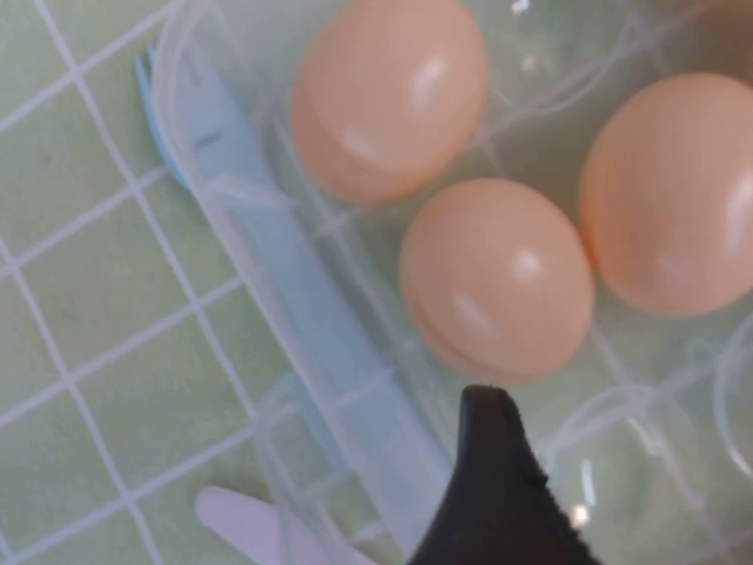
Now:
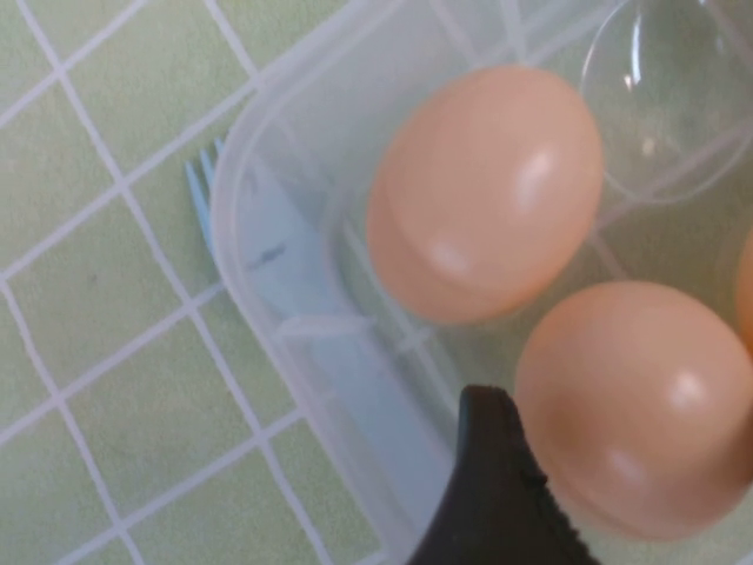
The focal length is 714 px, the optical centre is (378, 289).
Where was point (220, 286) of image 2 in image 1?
[163, 170]
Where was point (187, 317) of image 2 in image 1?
[132, 196]
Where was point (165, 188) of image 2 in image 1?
[115, 79]
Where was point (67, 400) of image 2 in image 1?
[21, 268]
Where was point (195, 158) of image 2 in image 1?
[144, 52]
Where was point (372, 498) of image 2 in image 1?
[290, 356]
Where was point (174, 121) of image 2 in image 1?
[125, 17]
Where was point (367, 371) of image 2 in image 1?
[291, 249]
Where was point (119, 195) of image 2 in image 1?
[72, 83]
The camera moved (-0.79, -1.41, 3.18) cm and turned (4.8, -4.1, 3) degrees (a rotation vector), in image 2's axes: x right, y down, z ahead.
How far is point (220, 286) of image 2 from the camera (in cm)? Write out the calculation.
In image 1: (163, 170)
Lens distortion: small
With the camera's turn undone = (163, 170) rotated by (-4.8, 4.1, -3) degrees = (215, 242)
Disparity in y = 242 - 286 = -44 px
Pixels from centre = 242 - 289 = -47 px
Depth = (focal length * move down - pixels from centre * move ahead) / disparity = (714 * (-1.41) - (-47) * 3.18) / (-44) = (-1006.74 - (-149.46)) / (-44) = -857.28 / (-44) = 19.5 cm
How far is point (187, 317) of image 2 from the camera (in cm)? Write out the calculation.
In image 1: (132, 196)
Lens distortion: small
With the camera's turn undone = (132, 196) rotated by (-4.8, 4.1, -3) degrees = (186, 269)
Disparity in y = 269 - 317 = -48 px
Pixels from centre = 269 - 289 = -20 px
Depth = (focal length * move down - pixels from centre * move ahead) / disparity = (714 * (-1.41) - (-20) * 3.18) / (-48) = (-1006.74 - (-63.6)) / (-48) = -943.14 / (-48) = 19.6 cm
